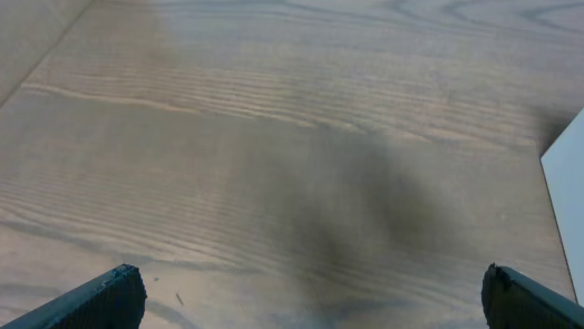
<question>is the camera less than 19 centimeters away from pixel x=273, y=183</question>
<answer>nope</answer>
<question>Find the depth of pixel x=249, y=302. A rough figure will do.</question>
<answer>34 centimeters.</answer>
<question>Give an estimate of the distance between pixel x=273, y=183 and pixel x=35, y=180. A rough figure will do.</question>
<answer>It comes to 30 centimeters.</answer>
